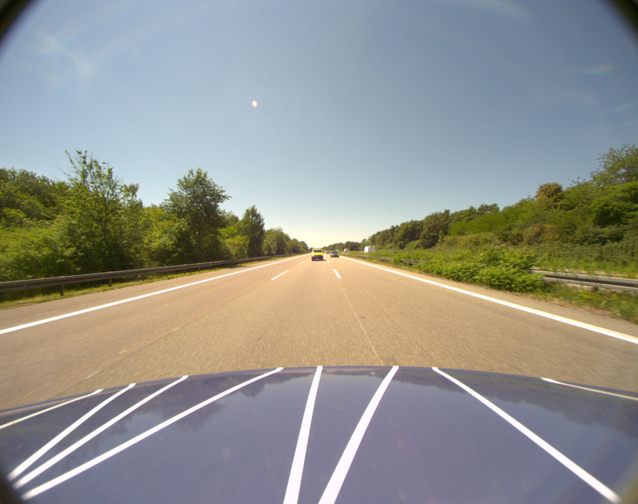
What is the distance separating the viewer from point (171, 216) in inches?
994

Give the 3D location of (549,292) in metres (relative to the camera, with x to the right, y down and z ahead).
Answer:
(7.32, 1.21, 7.16)

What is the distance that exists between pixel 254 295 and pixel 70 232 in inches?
486

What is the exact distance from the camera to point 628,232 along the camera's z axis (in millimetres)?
22650

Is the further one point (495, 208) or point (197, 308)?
point (495, 208)

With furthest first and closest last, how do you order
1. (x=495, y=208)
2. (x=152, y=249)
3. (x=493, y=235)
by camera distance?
(x=495, y=208)
(x=493, y=235)
(x=152, y=249)

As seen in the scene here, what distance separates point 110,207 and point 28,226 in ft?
36.4

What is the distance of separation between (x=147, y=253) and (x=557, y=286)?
27.9m

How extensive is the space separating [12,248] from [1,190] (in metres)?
18.8

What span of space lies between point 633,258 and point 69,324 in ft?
126

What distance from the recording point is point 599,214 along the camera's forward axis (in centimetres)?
2470

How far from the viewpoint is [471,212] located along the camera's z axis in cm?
6936

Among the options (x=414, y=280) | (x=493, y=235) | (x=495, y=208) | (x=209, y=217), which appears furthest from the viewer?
(x=495, y=208)

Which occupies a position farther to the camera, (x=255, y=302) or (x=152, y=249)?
(x=152, y=249)

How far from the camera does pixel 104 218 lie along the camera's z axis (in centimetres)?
1474

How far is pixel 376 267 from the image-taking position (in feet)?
65.0

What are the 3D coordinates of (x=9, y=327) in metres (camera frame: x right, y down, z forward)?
(-7.55, 1.78, 5.44)

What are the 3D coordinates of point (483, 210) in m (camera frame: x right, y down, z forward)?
(47.85, -13.02, 65.77)

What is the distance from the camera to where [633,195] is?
76.1ft

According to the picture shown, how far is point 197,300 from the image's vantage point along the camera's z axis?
806 centimetres

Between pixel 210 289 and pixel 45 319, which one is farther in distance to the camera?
pixel 210 289

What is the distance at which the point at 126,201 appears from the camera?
15.6 m

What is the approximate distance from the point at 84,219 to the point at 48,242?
3.79m
